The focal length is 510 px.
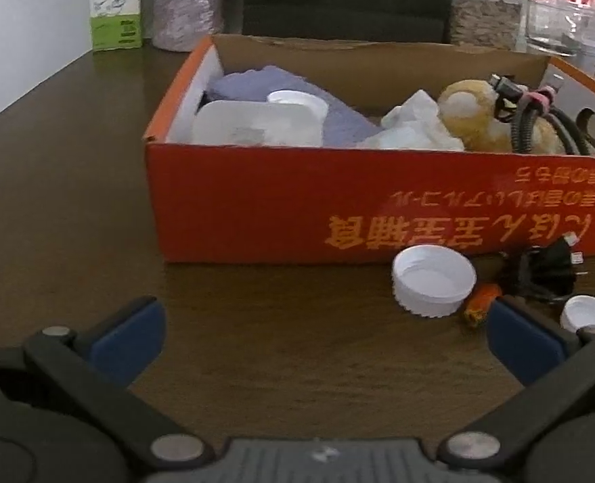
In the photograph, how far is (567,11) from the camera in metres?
0.593

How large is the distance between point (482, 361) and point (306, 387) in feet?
0.264

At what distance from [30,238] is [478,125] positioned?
1.025 feet

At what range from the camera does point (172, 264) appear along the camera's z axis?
270 mm

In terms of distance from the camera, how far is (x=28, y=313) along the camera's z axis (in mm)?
231

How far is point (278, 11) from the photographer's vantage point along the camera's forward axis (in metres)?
0.582

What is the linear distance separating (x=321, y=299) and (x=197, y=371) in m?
0.073

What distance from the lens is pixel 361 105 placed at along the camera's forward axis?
0.443 meters

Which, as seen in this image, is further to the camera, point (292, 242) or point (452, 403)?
point (292, 242)

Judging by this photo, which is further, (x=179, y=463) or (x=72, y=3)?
(x=72, y=3)

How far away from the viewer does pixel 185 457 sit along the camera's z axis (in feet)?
0.202

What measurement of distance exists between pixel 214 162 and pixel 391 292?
0.356 feet

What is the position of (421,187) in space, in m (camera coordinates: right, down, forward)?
(0.060, -0.025, 0.238)

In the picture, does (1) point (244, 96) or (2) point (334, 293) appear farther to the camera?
(1) point (244, 96)

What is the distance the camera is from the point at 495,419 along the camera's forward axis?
67mm

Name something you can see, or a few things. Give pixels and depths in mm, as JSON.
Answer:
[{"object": "caps", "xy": [433, 281], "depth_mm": 240}]

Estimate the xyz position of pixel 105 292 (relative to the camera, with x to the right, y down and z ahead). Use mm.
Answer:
(-99, 28, 248)

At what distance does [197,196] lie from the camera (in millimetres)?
238
